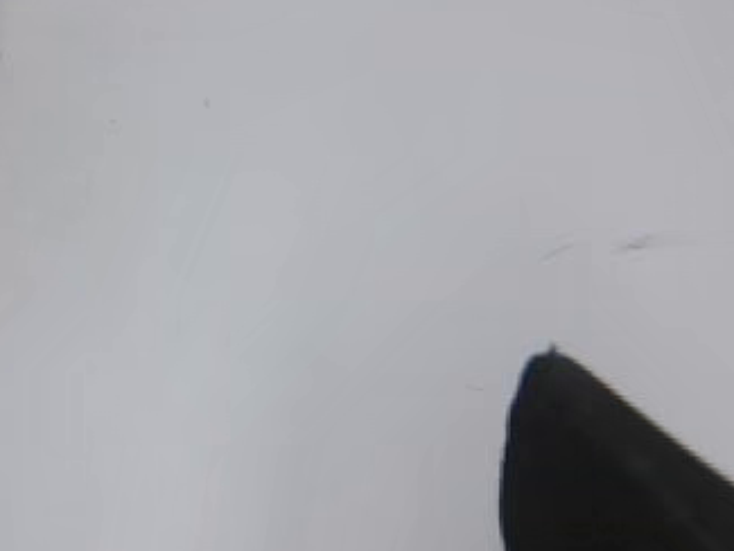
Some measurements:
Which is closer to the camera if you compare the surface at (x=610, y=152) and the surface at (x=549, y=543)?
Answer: Out of the surface at (x=610, y=152) and the surface at (x=549, y=543), closest to the camera is the surface at (x=549, y=543).
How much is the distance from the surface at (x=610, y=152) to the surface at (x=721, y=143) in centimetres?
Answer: The distance from the surface at (x=610, y=152) to the surface at (x=721, y=143) is 4 cm.
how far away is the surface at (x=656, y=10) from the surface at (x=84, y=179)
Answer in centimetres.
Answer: The segment joining the surface at (x=84, y=179) and the surface at (x=656, y=10) has a length of 24 cm.
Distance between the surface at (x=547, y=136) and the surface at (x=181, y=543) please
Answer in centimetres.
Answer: The distance of the surface at (x=547, y=136) from the surface at (x=181, y=543) is about 20 cm.
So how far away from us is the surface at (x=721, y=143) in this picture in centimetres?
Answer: From the viewpoint of this photo, the surface at (x=721, y=143) is 43 cm away.
